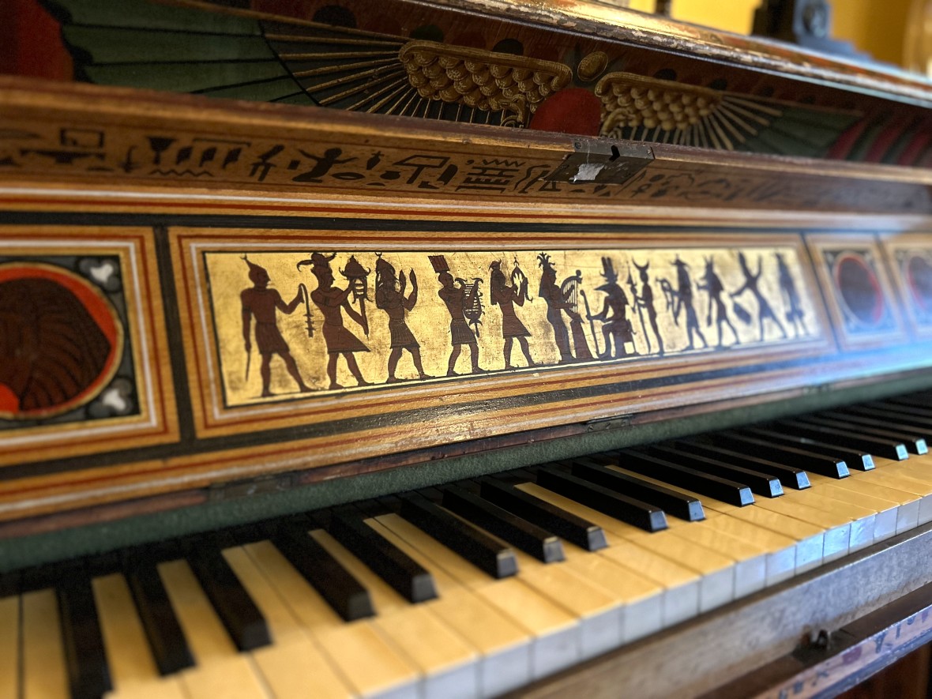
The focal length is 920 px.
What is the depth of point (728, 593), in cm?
48.1
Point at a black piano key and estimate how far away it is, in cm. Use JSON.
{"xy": [782, 453], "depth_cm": 62.7}
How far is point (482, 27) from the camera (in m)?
0.531
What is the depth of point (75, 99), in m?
0.432
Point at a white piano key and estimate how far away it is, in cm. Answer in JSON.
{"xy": [507, 601], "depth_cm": 44.7}
